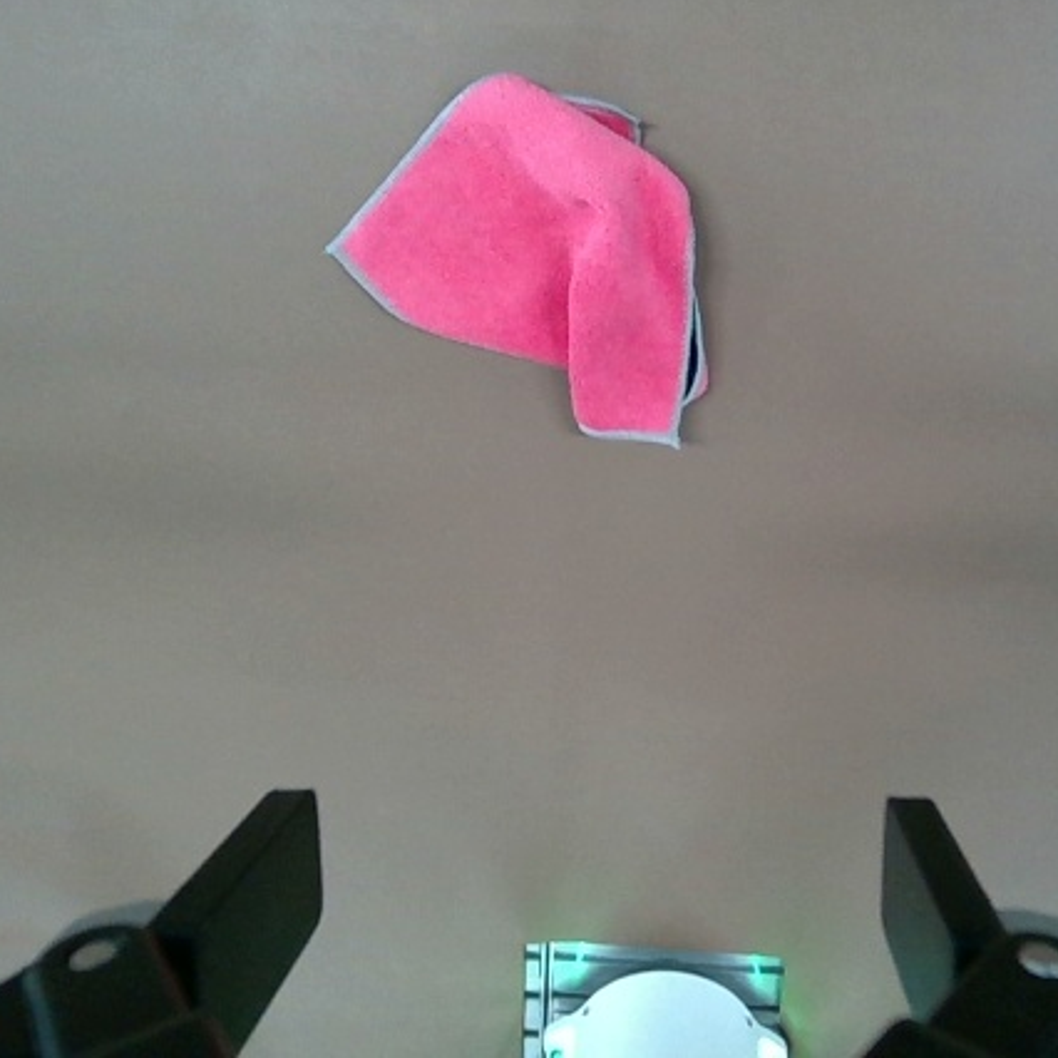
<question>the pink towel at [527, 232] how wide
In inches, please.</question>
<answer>7.5 in</answer>
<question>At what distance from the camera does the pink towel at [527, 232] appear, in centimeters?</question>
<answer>55.3 cm</answer>
